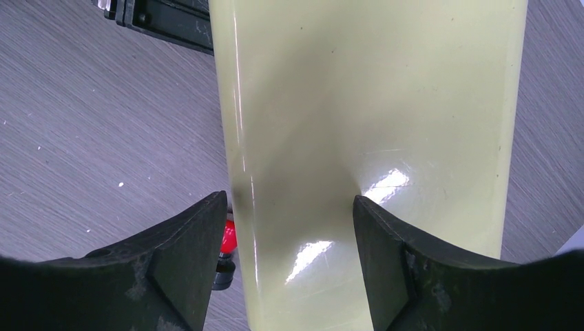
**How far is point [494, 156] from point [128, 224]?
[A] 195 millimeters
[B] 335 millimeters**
[B]

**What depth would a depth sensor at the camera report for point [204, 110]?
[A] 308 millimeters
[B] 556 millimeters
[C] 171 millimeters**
[A]

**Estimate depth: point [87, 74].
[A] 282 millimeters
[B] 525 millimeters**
[A]

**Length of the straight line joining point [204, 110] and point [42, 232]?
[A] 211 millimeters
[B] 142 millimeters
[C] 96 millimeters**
[A]

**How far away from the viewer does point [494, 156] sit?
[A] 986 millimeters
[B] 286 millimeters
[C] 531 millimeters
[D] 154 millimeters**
[D]

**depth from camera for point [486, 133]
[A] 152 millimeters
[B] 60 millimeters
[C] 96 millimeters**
[A]

